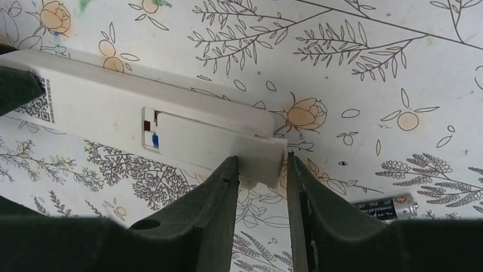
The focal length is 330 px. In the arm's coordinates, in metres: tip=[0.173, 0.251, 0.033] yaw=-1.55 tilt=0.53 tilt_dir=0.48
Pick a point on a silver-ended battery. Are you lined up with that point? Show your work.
Silver-ended battery: at (398, 207)
Spot straight below the gripper: (262, 164)
Offset right in the image ≈ 0.064 m
Offset up in the image ≈ -0.023 m
Image right, in the arm's axes = (cos(yaw), sin(yaw)) = (cos(-1.55), sin(-1.55)) = (0.021, -1.000)
Image up, in the arm's axes = (-sin(yaw), cos(yaw)) = (1.000, 0.021)
Move = offset right · image right + offset up · image up = 0.064 · (0.021, -1.000) + (-0.023) · (1.000, 0.021) = (-0.022, -0.064) m
New position = tip + move = (0.173, 0.251) + (-0.022, -0.064) = (0.151, 0.187) m
Length of the move = √((-0.022)² + (-0.064)²) = 0.068 m
Lined up (within 0.02 m)? 0.068 ≥ 0.02, so no
